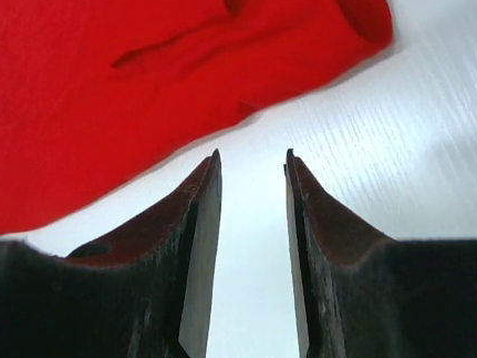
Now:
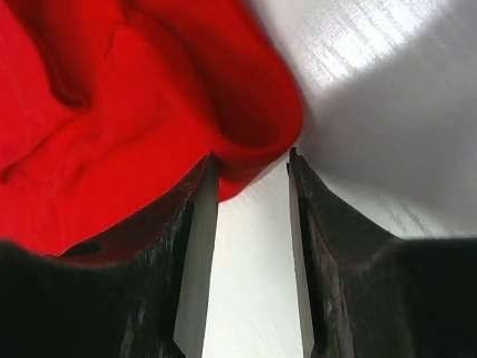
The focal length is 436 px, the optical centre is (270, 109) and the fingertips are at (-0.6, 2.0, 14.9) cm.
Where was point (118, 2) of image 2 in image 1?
out of view
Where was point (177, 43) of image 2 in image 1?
out of view
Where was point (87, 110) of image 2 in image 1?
[234, 16]
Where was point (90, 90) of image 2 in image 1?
[244, 3]
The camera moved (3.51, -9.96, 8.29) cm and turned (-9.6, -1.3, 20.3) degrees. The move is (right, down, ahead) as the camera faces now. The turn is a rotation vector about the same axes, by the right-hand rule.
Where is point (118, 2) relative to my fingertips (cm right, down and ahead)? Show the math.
Same point in image 1: out of view, so can't triangulate
Depth ≈ 16.3 cm
Right of the camera = (x − centre x) × depth ÷ focal length = (118 − 270) × 16.3 ÷ 436 = -5.7 cm
Down from the camera = (y − centre y) × depth ÷ focal length = (2 − 109) × 16.3 ÷ 436 = -4.0 cm
Offset = (right, down, depth) − fingertips = (-5.7, -4.0, 16.3) − (-0.6, 2.0, 14.9) = (-5.1, -6.0, 1.4) cm
Between the fingers? no
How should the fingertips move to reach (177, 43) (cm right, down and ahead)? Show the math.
Same point in image 1: out of view, so can't triangulate
Depth ≈ 15.6 cm
Right of the camera = (x − centre x) × depth ÷ focal length = (177 − 270) × 15.6 ÷ 436 = -3.3 cm
Down from the camera = (y − centre y) × depth ÷ focal length = (43 − 109) × 15.6 ÷ 436 = -2.4 cm
Offset = (right, down, depth) − fingertips = (-3.3, -2.4, 15.6) − (-0.6, 2.0, 14.9) = (-2.7, -4.4, 0.7) cm
Between the fingers? no
